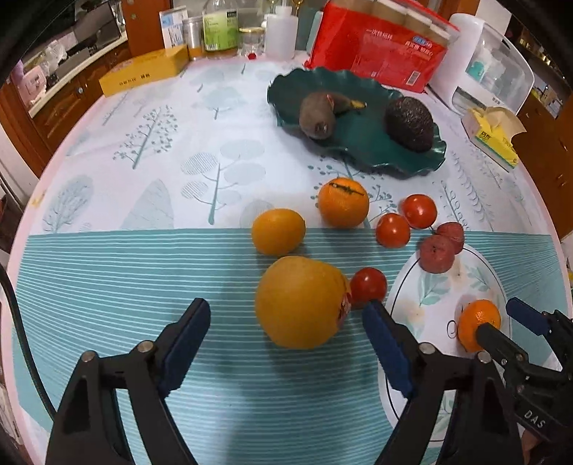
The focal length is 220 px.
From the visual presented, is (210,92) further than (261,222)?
Yes

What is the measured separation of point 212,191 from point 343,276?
0.129 metres

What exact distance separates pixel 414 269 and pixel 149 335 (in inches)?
8.31

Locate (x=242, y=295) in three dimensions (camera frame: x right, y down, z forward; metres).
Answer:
(-0.029, 0.042, 0.143)

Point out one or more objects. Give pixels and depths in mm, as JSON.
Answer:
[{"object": "yellow box", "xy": [143, 74], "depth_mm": 278}, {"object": "large yellow-orange fruit", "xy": [301, 301], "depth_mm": 98}]

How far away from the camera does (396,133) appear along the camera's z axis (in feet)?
0.727

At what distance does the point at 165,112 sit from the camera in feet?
0.788

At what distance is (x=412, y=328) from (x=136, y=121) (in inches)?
15.40

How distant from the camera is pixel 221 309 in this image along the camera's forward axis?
13.7 cm

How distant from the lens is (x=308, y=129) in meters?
0.164

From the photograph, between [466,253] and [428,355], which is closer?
[428,355]

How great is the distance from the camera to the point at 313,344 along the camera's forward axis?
10.2 centimetres

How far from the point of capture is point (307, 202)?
184mm

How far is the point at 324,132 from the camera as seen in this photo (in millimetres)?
157

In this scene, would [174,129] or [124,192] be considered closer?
[124,192]

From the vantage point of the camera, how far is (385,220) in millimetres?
160

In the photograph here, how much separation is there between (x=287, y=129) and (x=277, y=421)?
0.870 feet

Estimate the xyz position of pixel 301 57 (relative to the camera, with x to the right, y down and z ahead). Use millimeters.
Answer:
(33, -383, 378)
